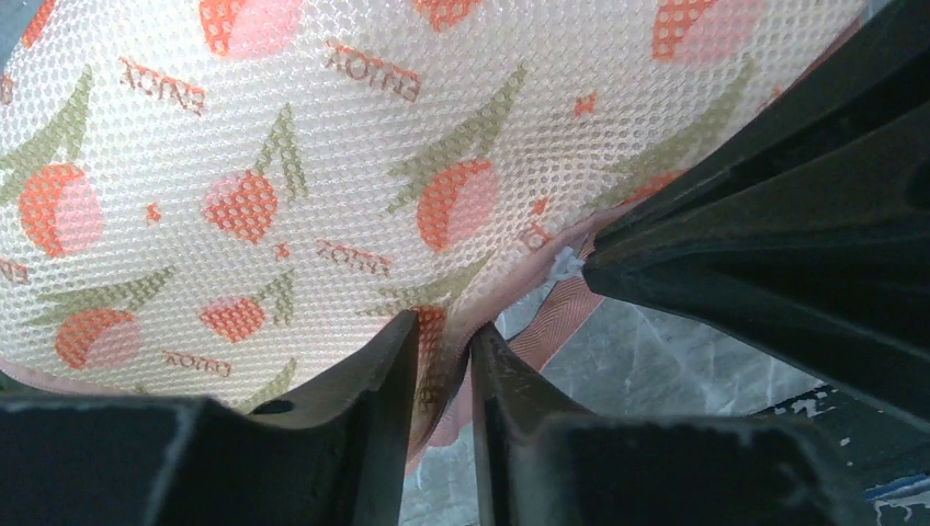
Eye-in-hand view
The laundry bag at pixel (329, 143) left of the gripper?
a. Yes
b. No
a.
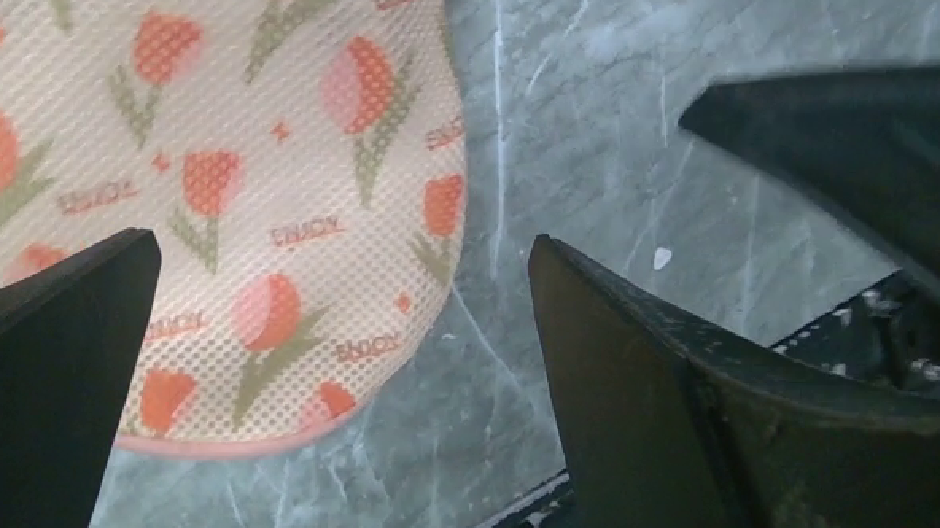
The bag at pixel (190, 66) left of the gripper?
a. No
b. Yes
b.
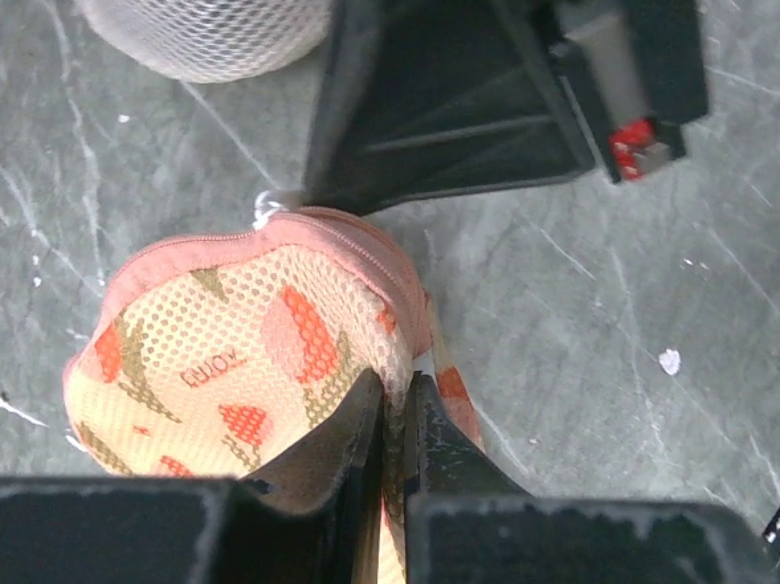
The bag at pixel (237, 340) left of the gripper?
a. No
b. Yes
b.
